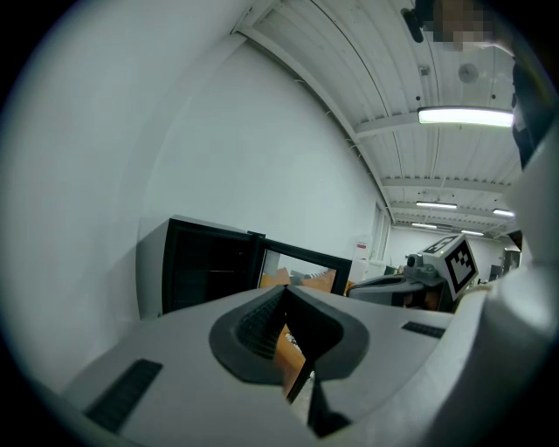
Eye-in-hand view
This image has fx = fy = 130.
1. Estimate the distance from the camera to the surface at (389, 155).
Roughly 1.96 m from the viewpoint.
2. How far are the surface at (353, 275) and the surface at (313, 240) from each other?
Somewhere around 1.32 m.
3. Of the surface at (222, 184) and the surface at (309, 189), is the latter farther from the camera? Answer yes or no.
Yes.
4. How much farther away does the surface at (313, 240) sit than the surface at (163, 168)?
The surface at (313, 240) is 0.90 m farther back.
